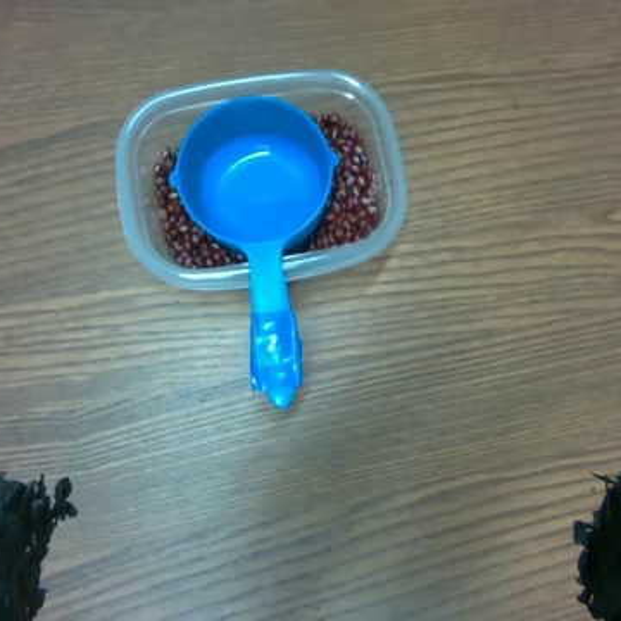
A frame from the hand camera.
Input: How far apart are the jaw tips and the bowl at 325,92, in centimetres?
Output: Around 29.1 cm to the bowl at 325,92.
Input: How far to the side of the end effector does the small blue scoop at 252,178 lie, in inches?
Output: 1.9 in to the left or so.
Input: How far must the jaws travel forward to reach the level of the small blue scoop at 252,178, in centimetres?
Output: Approx. 28.6 cm.
